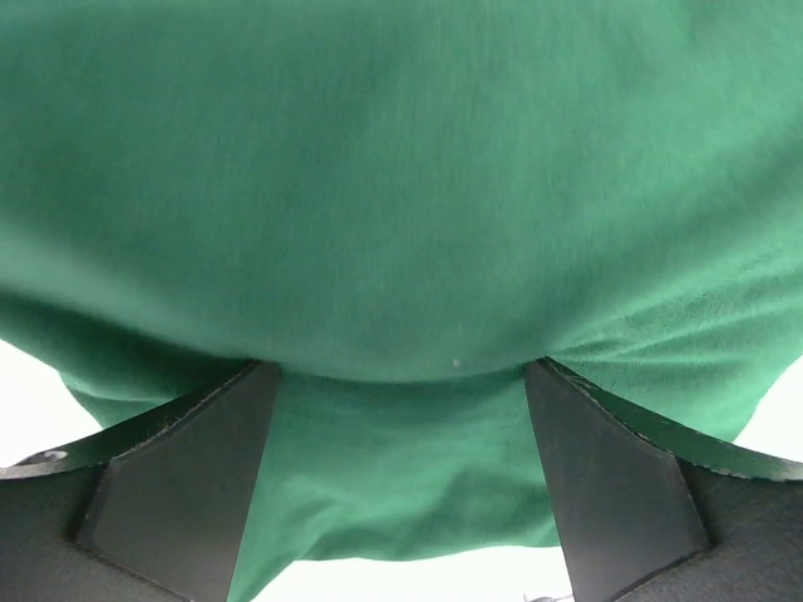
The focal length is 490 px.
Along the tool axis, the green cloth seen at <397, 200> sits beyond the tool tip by 7 mm.
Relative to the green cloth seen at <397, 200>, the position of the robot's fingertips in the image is lower.
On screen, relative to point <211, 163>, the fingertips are lower.
